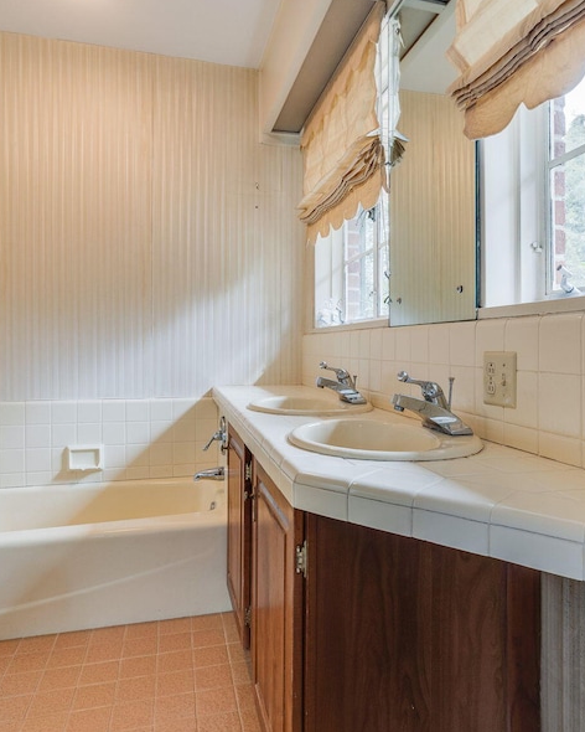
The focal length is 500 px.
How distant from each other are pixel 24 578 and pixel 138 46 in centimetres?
253

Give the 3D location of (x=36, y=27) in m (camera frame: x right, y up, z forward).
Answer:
(-1.23, 1.64, 2.43)

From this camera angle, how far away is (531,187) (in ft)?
3.92

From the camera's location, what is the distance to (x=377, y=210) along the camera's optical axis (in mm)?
2148

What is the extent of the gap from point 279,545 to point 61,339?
1.94 metres

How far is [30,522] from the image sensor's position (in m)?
2.56

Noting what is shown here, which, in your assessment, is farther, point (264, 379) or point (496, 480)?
point (264, 379)

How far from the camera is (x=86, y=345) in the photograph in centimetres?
265

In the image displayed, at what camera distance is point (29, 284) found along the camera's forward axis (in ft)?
8.41

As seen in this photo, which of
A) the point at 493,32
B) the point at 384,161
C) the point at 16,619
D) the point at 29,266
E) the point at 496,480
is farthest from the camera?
the point at 29,266

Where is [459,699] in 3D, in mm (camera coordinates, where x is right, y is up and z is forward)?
(341, -673, 1038)

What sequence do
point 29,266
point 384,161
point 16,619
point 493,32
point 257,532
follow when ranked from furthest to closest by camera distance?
1. point 29,266
2. point 16,619
3. point 384,161
4. point 257,532
5. point 493,32

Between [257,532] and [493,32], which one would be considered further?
[257,532]

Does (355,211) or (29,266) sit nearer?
(355,211)

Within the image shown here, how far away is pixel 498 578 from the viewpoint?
1.04 meters

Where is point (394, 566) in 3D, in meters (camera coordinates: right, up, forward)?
(0.20, -0.39, 0.98)

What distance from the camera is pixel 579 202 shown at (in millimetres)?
1074

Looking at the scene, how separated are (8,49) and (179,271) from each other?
133 centimetres

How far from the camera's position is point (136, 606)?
6.93 ft

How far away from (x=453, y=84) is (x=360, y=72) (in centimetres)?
77

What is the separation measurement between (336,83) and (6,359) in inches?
80.2

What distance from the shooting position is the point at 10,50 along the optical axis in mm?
2482

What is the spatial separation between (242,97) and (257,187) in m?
0.51
